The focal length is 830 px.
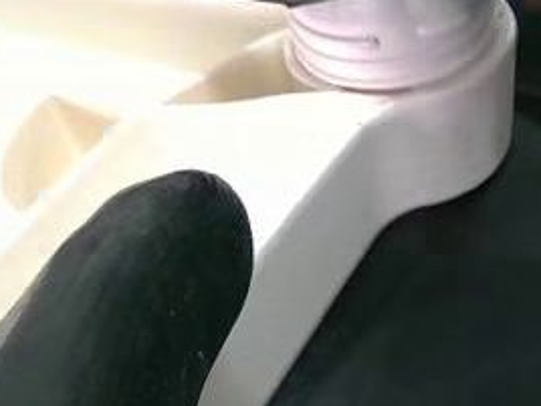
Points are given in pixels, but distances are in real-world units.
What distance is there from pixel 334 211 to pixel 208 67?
5.7 centimetres

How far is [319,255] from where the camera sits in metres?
0.157

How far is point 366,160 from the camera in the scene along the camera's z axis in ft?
0.523

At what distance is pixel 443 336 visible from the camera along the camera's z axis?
15.8 centimetres

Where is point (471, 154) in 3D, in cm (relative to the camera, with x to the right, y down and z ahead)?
(4.3, -1.0, 17.0)

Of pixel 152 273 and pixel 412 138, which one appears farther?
pixel 412 138

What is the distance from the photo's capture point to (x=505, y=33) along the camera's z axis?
0.159m

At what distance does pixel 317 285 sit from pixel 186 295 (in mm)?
80

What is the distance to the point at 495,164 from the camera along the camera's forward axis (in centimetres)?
17.8

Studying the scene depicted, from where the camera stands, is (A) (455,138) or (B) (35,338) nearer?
(B) (35,338)

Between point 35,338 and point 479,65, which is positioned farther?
point 479,65

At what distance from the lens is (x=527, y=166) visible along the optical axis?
0.185 m

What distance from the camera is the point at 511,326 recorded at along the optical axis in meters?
0.156

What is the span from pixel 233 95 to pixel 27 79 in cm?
6.4

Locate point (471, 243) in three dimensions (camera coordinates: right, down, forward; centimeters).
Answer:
(4.4, 0.9, 17.3)

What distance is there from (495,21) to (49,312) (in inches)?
4.54

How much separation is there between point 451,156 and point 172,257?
0.327ft

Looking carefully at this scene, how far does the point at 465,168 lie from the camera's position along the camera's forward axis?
172 millimetres

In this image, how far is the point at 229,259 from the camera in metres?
0.094

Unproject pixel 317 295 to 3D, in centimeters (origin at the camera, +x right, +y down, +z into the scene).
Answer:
(1.0, 1.8, 16.1)
